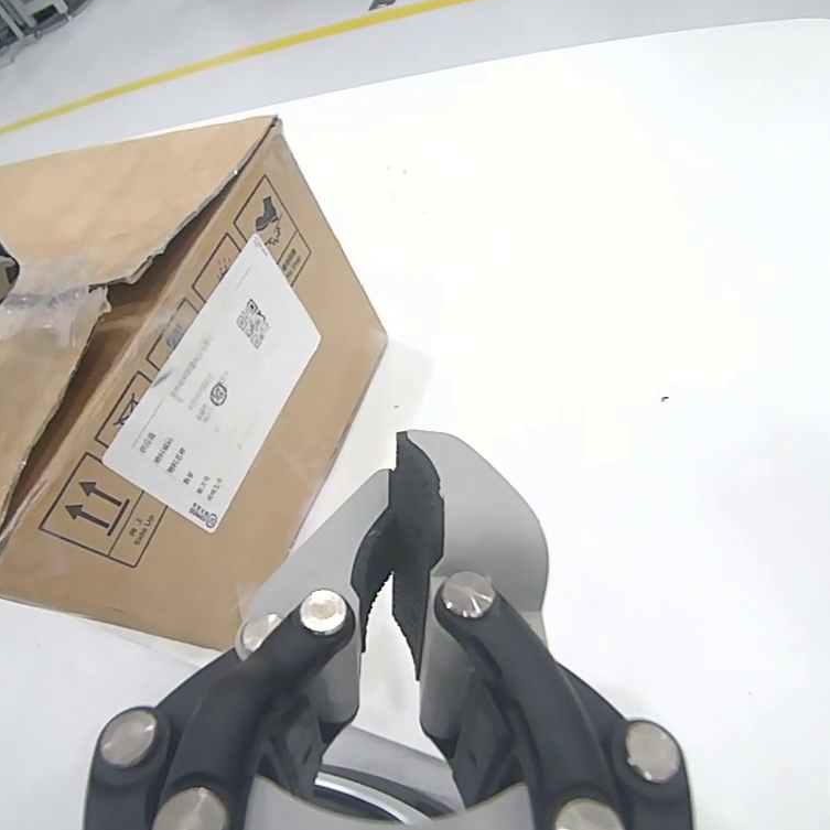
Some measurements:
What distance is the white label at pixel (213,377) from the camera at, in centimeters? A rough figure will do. 25 cm.
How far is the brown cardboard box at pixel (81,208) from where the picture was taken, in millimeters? 271 mm.
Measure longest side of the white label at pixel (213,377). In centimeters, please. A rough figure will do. 13 cm.
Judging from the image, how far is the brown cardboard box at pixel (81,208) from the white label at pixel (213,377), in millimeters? 125 mm.
